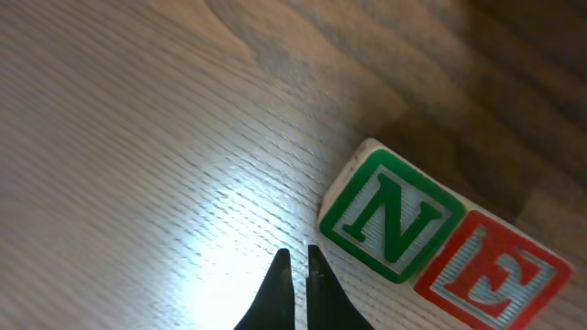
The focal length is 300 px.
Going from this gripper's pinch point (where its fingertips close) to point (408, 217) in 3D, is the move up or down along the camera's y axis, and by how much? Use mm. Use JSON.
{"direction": "up", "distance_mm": 20}

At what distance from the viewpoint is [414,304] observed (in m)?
0.114

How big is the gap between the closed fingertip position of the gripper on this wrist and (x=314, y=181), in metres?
0.035

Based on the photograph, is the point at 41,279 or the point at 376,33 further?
the point at 41,279

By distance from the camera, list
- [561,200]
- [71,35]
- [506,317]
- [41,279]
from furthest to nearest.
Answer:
[41,279] > [71,35] > [561,200] > [506,317]

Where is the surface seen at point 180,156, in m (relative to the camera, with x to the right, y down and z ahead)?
(-0.045, -0.003, 0.121)

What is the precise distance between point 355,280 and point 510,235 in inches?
2.29

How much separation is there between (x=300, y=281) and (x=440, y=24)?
4.23 inches

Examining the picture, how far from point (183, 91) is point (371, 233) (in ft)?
0.286

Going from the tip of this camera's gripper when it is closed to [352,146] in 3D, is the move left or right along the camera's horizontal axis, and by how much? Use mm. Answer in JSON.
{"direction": "right", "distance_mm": 23}

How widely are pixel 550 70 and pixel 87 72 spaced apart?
0.170m

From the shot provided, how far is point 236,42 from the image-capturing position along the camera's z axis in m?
0.110

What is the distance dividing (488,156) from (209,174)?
0.103m

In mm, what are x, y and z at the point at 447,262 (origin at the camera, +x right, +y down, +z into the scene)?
(42, 27, 80)

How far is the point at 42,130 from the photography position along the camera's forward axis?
0.428 ft

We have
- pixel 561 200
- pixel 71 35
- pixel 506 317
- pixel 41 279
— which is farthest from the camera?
pixel 41 279

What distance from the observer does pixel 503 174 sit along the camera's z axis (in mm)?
102

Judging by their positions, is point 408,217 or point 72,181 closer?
point 408,217

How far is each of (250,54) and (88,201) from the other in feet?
0.319

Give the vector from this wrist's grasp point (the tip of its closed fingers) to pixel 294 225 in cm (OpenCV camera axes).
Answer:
(0.2, -1.0, 2.3)

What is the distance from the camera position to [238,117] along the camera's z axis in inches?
4.51

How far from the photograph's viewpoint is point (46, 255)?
14.1 centimetres

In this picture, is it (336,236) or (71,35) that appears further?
(71,35)

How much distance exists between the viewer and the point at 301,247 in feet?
0.388

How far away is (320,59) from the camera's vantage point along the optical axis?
106mm

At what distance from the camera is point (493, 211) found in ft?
0.341

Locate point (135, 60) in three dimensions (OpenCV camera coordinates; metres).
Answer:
(-0.062, -0.041, 0.118)
